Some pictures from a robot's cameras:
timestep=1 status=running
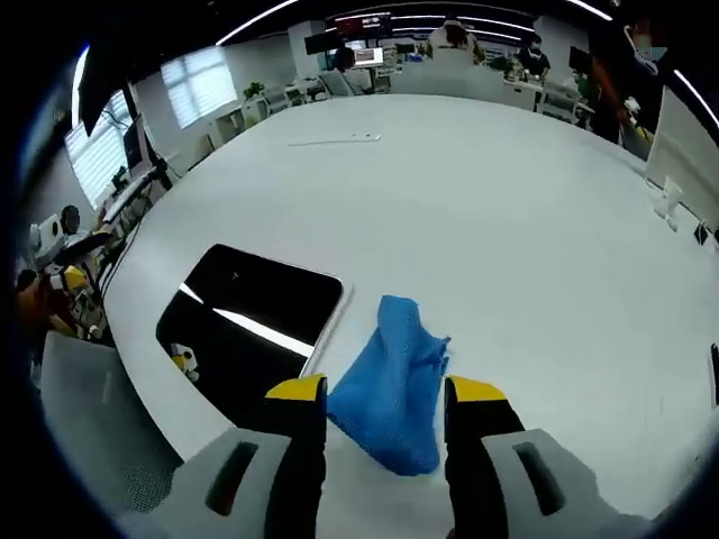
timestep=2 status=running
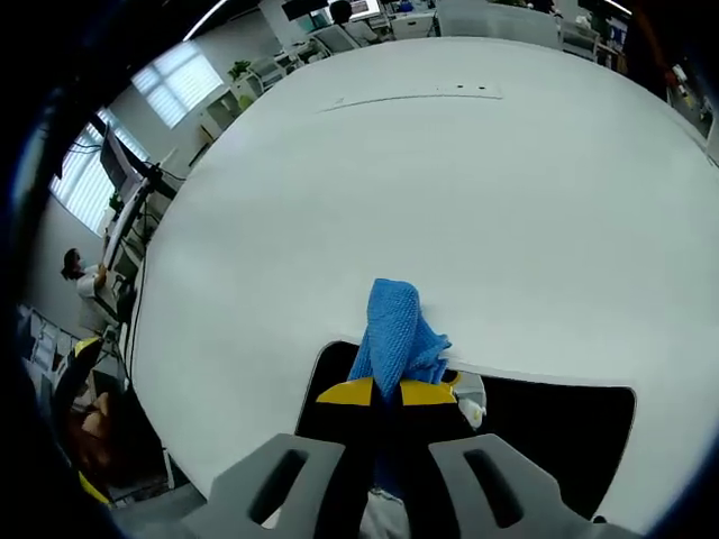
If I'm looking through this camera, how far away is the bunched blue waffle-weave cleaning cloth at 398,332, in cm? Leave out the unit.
10.5
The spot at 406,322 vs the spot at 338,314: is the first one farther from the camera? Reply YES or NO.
NO.
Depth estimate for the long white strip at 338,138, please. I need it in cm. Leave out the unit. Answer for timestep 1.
46.5
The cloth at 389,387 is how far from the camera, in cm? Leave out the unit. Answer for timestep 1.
13.5
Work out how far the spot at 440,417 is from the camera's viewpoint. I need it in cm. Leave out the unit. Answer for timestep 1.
13.0
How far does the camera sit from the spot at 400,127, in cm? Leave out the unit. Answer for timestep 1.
47.3
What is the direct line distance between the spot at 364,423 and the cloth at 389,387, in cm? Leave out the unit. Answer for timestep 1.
2.8
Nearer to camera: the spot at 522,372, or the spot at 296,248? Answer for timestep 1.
spot at 522,372
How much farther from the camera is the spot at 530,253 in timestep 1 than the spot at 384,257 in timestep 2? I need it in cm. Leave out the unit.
2.8
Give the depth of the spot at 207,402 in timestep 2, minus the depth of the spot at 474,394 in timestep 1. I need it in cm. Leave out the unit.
8.5
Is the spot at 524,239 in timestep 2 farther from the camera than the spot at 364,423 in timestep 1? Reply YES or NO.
YES.
